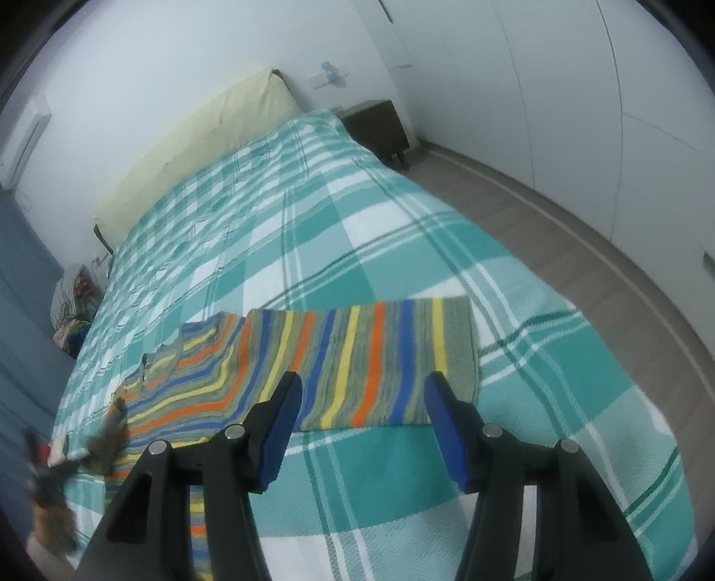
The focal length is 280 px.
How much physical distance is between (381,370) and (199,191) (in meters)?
1.40

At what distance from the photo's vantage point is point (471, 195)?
1137 mm

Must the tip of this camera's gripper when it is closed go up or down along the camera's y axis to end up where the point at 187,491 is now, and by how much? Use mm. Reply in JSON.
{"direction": "down", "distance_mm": 22}

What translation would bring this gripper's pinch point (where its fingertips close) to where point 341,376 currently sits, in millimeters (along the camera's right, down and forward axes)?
(-16, 22, 94)

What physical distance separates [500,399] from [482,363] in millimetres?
30

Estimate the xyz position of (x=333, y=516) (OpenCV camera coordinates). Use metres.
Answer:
(-0.018, 0.148, 0.154)

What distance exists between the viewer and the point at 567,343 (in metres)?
0.16

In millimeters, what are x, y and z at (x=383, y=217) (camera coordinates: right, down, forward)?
(29, -107, 325)

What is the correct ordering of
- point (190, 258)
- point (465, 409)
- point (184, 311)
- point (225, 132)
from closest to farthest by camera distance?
point (465, 409) < point (184, 311) < point (190, 258) < point (225, 132)

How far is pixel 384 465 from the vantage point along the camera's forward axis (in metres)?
0.17

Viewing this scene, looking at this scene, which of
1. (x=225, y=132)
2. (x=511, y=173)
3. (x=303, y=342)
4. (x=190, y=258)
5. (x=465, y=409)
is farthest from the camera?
(x=225, y=132)

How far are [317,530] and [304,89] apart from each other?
6.125 ft

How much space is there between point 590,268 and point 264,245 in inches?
36.86

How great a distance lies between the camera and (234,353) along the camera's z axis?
0.956 feet

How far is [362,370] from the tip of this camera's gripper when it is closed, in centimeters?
9.1

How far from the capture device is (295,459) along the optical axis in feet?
0.64

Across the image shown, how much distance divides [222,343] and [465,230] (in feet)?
1.02

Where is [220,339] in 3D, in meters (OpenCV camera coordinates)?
(-0.177, 0.044, 0.322)

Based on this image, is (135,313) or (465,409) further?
(135,313)

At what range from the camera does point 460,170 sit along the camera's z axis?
1300mm

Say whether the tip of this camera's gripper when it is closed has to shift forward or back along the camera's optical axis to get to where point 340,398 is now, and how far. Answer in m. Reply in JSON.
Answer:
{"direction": "forward", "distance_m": 0.082}

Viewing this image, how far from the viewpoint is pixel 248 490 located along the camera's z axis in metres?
0.06

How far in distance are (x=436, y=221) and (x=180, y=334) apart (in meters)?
0.40

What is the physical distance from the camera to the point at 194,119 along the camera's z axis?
3.716 ft

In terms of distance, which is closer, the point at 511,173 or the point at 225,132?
the point at 511,173

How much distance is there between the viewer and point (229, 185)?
1.05m
